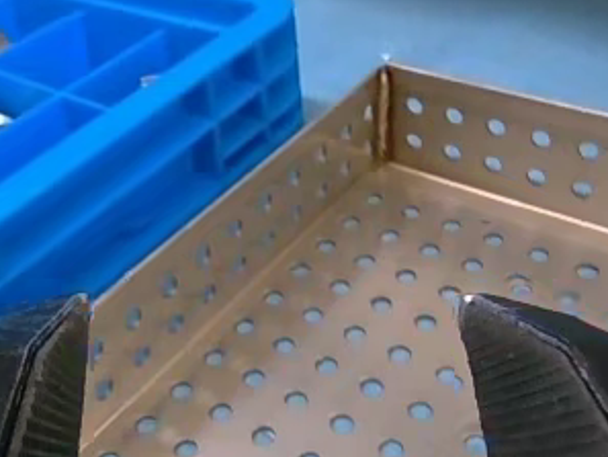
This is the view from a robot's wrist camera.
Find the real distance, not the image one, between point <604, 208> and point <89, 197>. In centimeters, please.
Around 16 centimeters
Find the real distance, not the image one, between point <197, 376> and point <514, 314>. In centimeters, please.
Around 15 centimeters
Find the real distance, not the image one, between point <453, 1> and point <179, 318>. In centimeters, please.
Around 25 centimeters
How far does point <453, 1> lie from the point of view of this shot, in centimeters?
Around 41 centimeters
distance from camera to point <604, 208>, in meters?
Around 0.27 meters
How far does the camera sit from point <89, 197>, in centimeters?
Around 23 centimeters
